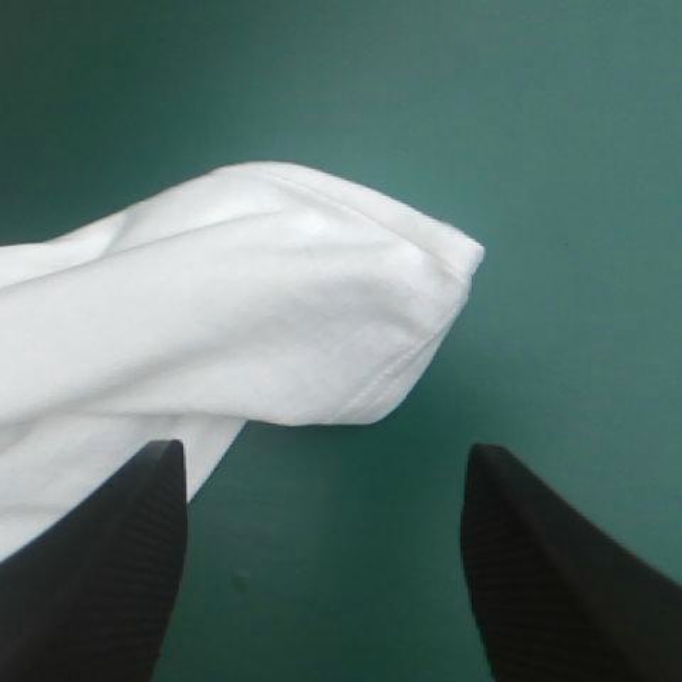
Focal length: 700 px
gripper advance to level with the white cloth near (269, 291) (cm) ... 9.8
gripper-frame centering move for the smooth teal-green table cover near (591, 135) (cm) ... right by 8.6; up by 4.5
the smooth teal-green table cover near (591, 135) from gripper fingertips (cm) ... 16.0
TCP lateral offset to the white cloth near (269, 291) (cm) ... left by 1.6
